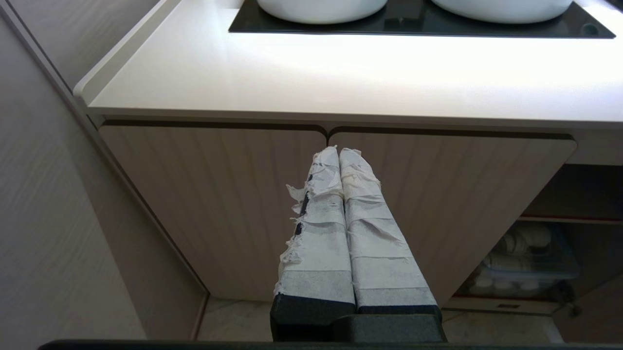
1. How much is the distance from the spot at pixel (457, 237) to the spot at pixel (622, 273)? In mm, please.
523 mm or so.
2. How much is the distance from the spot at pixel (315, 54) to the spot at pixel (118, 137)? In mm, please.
409 mm or so.
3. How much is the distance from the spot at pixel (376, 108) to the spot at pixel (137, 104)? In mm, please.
405 mm or so.
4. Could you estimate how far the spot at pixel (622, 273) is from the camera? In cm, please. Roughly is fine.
86 cm, roughly.
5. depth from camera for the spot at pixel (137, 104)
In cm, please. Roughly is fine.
The depth is 54 cm.
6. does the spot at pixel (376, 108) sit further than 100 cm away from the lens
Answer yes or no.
No.
